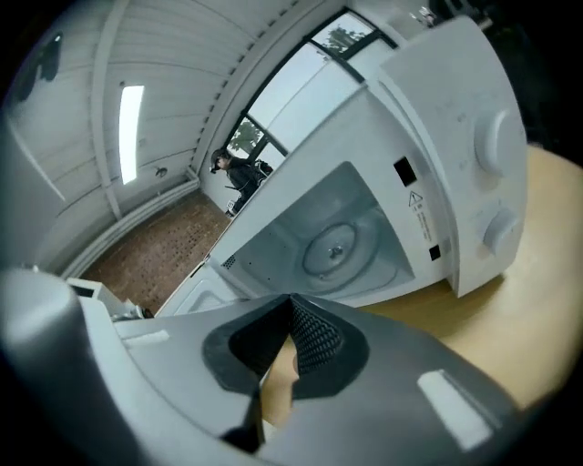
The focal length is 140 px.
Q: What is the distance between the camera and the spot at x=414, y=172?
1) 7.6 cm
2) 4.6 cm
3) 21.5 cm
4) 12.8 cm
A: 1
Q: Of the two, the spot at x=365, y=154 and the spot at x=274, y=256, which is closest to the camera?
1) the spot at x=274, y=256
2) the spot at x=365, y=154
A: 2
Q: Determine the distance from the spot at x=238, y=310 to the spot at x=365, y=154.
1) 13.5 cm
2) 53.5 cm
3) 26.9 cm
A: 1
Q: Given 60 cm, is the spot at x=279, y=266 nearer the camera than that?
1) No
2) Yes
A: 2
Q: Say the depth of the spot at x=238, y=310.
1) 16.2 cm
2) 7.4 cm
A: 2
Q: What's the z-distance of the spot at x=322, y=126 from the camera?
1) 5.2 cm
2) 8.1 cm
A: 2
